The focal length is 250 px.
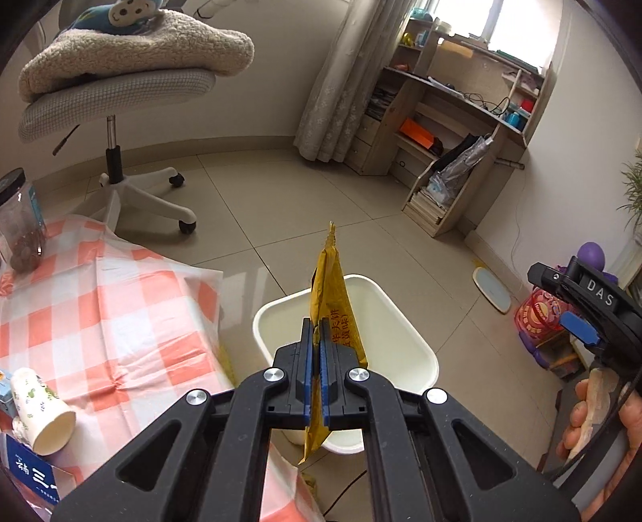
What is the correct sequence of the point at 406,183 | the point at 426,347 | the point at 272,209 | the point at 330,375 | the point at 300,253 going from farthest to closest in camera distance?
the point at 406,183 → the point at 272,209 → the point at 300,253 → the point at 426,347 → the point at 330,375

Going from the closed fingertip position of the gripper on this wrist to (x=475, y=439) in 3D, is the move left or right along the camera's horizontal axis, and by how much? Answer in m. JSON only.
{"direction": "right", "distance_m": 0.044}

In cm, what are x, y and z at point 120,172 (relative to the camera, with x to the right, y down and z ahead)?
(-60.4, -29.1, 54.7)

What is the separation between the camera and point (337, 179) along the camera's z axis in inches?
52.11

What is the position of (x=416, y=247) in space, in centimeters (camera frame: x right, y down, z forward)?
(46.2, -8.4, 107.3)

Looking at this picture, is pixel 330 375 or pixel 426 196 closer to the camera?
pixel 330 375

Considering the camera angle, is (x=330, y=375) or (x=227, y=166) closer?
(x=330, y=375)

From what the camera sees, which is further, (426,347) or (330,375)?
(426,347)

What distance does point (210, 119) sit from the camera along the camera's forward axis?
1.02 metres

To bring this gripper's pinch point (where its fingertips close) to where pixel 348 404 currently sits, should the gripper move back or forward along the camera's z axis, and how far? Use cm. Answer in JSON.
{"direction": "back", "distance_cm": 6.2}

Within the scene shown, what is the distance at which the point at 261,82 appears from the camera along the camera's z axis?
1.02m

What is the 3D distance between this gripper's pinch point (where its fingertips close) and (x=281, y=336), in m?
0.26

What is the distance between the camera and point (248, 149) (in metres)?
1.28

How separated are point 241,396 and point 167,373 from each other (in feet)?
0.74

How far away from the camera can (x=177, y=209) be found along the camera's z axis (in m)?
0.65

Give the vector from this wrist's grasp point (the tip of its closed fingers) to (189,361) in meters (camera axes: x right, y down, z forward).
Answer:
(-0.145, 0.075, 0.113)

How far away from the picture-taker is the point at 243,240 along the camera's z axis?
78.5cm

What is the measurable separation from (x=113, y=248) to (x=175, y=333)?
8.23 inches

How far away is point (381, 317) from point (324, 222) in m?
0.64

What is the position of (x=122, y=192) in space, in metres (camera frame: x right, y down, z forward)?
(-0.597, -0.228, 0.566)

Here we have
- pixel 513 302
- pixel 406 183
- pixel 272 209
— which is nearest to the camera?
pixel 272 209

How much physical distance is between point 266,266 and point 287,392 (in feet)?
2.23

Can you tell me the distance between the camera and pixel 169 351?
0.24 meters

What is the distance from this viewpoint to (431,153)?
1.23 metres

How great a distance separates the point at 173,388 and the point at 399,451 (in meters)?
0.26

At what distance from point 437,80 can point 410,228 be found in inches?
43.43

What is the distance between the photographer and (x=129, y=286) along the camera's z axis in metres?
0.27
